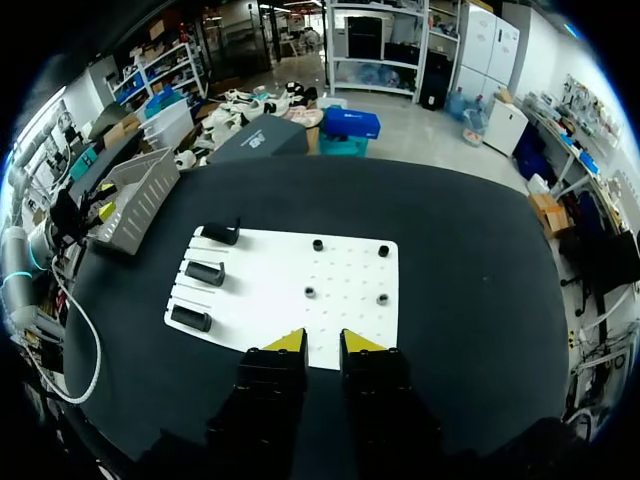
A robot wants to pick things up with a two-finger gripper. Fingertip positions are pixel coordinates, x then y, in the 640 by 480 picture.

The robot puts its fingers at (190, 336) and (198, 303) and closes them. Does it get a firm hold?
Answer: Yes

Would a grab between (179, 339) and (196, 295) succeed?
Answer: Yes

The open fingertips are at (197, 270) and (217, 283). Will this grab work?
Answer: No

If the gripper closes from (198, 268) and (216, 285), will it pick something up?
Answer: No

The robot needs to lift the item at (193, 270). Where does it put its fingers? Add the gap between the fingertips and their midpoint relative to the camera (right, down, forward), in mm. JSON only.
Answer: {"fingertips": [[206, 292], [215, 263]], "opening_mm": 42, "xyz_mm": [-146, 34, 242]}

